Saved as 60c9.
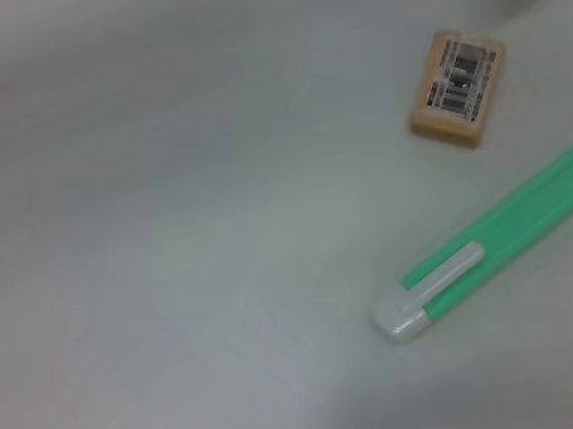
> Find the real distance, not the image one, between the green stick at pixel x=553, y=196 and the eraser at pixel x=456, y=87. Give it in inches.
1.7
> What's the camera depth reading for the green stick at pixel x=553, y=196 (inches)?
8.9
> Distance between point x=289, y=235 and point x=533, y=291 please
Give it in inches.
3.0
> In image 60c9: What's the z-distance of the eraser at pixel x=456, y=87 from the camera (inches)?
9.1
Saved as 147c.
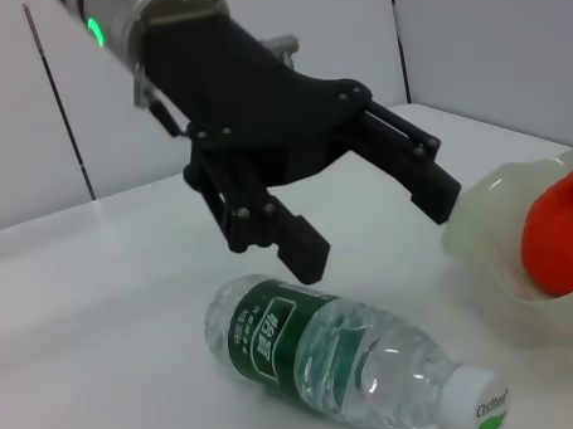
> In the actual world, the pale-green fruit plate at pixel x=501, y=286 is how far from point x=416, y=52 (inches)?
22.2
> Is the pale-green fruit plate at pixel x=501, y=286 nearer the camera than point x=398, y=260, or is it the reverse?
pale-green fruit plate at pixel x=501, y=286
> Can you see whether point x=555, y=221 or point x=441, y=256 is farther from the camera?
point x=441, y=256
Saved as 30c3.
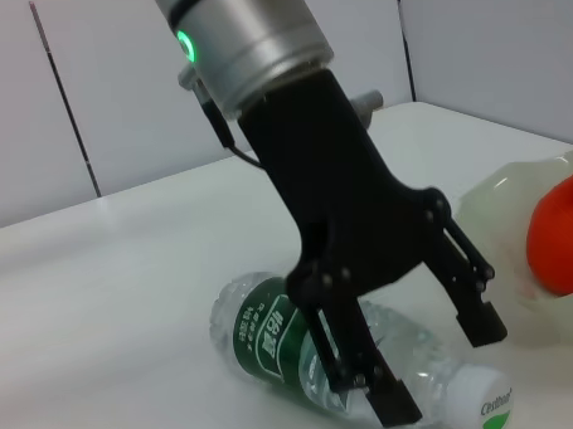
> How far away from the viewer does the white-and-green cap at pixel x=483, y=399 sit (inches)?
12.8
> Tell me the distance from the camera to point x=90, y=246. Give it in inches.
27.9
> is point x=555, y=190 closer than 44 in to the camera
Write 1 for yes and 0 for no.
1
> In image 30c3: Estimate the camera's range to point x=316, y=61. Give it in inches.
12.1
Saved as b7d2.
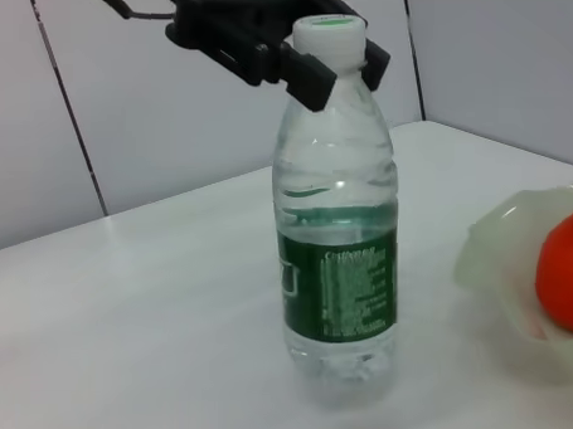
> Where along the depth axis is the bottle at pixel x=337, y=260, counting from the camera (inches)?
14.6
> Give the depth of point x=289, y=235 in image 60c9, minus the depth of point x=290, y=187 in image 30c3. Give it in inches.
-2.6
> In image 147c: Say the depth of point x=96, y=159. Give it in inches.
32.8
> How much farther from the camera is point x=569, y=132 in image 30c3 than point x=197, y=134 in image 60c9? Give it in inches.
17.2
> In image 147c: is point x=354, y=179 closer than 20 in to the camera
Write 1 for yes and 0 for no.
0
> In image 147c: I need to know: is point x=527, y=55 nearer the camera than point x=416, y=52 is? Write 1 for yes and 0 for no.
1
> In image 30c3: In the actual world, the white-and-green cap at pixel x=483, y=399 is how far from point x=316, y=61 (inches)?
6.3
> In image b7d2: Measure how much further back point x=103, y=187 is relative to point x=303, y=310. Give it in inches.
17.4
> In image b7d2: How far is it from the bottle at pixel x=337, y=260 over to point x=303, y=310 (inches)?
1.4
